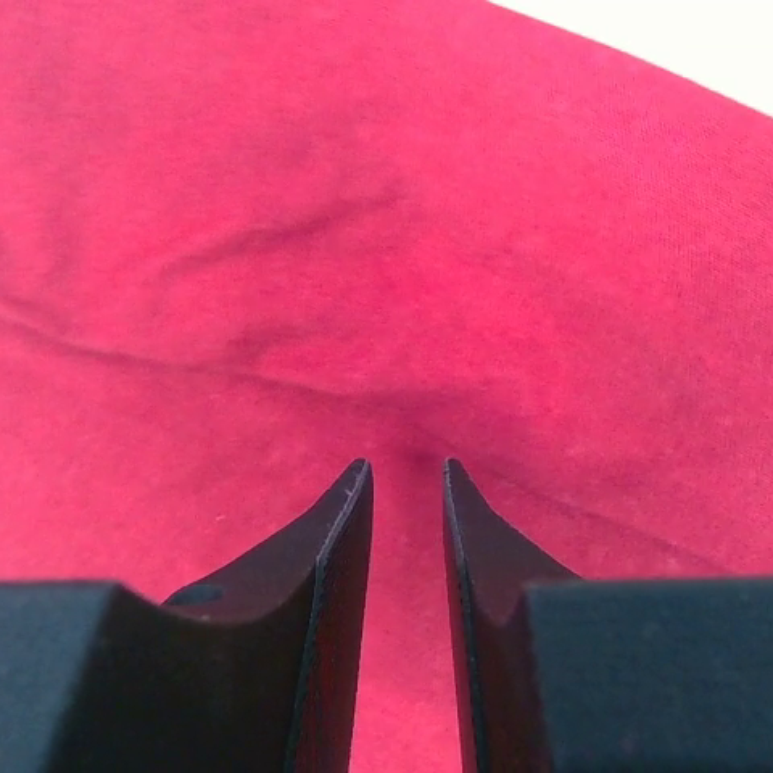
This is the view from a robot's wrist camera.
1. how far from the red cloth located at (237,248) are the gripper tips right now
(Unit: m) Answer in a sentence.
The straight-line distance between the gripper tips and the red cloth located at (237,248) is 0.073 metres.
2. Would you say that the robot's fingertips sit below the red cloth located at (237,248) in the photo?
Yes.
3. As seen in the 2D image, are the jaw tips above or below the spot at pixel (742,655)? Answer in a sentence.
The jaw tips appear above the spot at pixel (742,655) in the 2D image.
